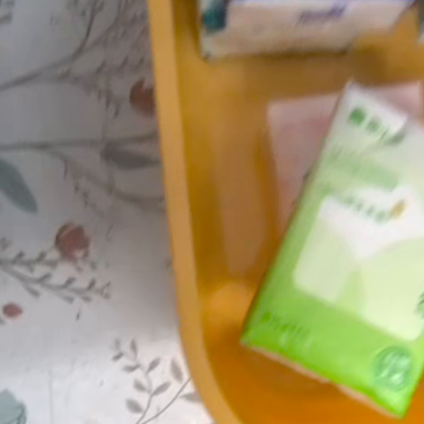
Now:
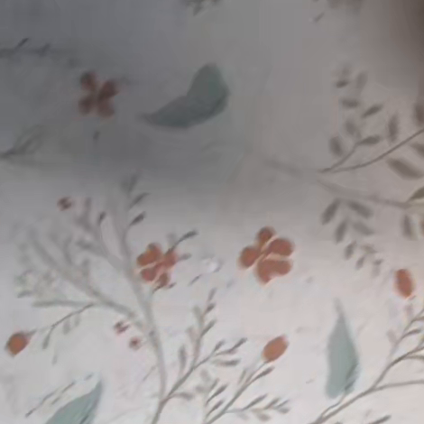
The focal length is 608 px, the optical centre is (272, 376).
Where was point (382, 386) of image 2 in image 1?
out of view
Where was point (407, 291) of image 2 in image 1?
out of view
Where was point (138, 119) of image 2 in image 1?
out of view
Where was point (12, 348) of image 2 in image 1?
out of view
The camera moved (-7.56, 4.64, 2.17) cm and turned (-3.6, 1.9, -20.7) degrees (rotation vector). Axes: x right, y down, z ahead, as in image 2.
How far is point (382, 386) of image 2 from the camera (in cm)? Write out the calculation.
Same point in image 1: out of view, so can't triangulate
Estimated depth ≈ 21.3 cm
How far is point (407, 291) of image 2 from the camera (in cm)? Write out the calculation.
Same point in image 1: out of view, so can't triangulate
Estimated depth ≈ 20.8 cm
